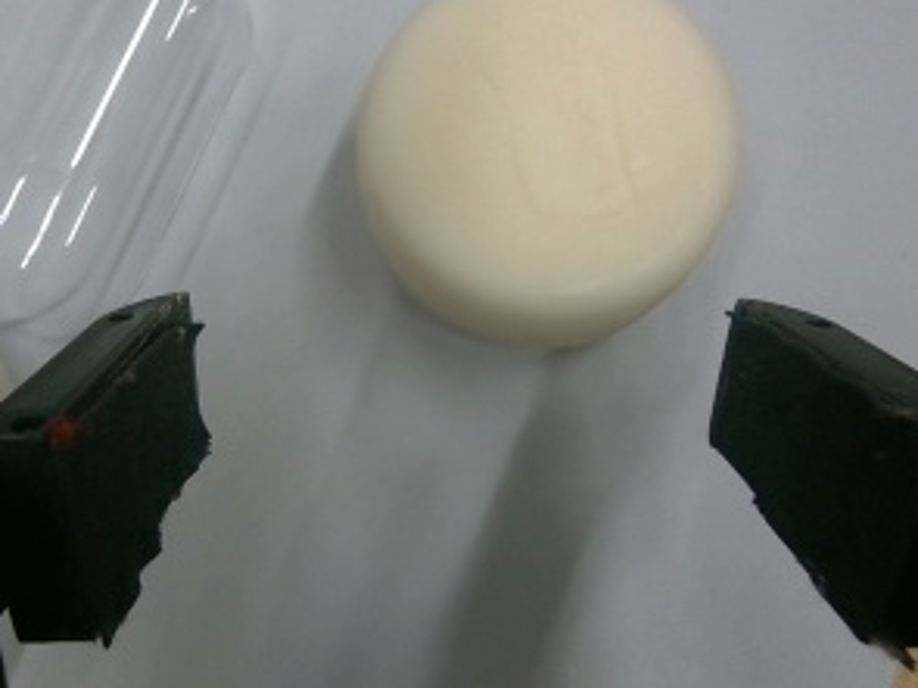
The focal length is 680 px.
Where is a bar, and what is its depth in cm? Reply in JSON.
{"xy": [546, 154], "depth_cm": 10.6}
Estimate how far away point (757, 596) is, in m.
0.130
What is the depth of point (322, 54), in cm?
15.2
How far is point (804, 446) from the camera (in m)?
0.077
